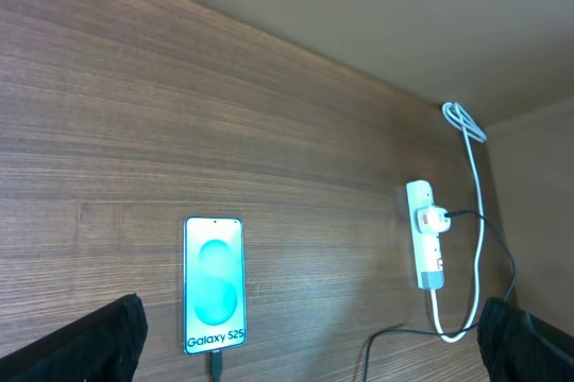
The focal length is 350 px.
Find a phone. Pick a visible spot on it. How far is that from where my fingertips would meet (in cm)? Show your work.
Where the fingertips would meet: pixel (314, 313), depth ≈ 9.5 cm
Phone: pixel (214, 287), depth ≈ 38.4 cm
Ahead = object depth - fingertip depth = 38.4 - 9.5 = 28.9 cm
Right of the fingertips ≈ -11.5 cm
Down from the fingertips ≈ 7.3 cm
Total distance = √(ahead² + right² + down²) = √(28.9² + (-11.5)² + 7.3²) = 31.9 cm
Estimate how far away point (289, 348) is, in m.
0.43
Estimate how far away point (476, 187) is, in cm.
86.3
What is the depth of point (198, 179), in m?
0.41
